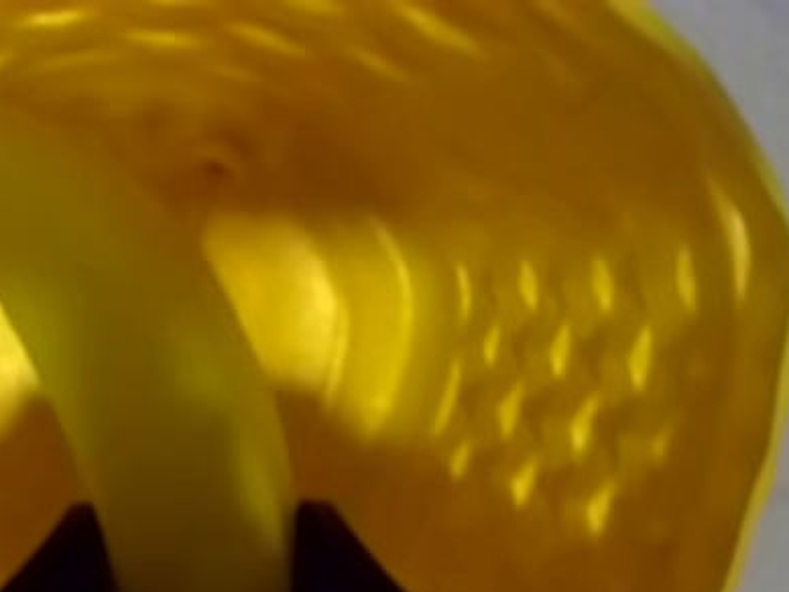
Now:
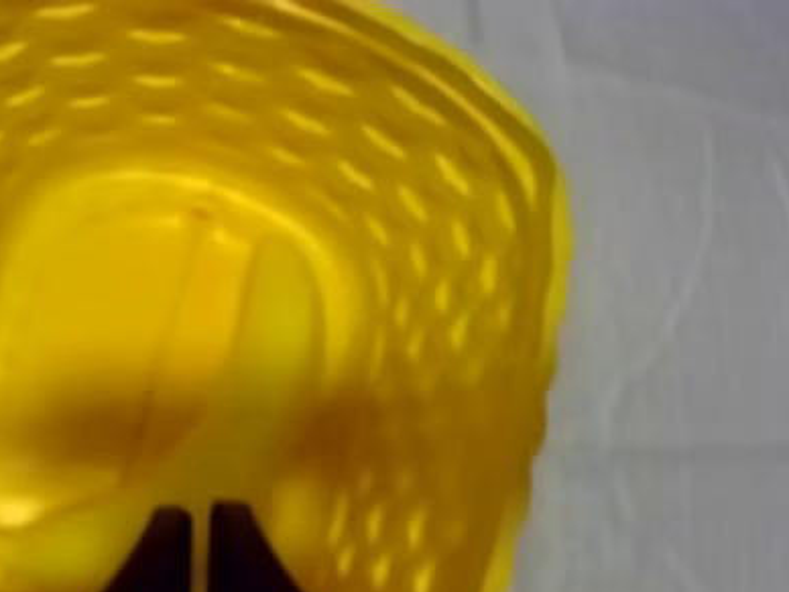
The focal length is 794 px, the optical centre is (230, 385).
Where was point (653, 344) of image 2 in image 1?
hidden
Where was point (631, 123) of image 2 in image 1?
[770, 71]
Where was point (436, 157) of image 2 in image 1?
[594, 171]
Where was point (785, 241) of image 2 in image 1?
out of view
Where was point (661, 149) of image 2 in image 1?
out of view
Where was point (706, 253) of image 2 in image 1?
out of view
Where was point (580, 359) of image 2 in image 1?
hidden
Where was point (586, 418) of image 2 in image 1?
hidden
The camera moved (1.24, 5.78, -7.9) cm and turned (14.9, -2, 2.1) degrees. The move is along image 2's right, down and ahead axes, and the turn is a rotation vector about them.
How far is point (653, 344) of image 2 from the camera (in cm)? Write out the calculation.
In image 1: hidden, so can't triangulate
Depth ≈ 28.6 cm
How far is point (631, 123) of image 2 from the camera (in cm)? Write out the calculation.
In image 1: (770, 71)
Lens distortion: too large to triangulate
Depth ≈ 30.4 cm
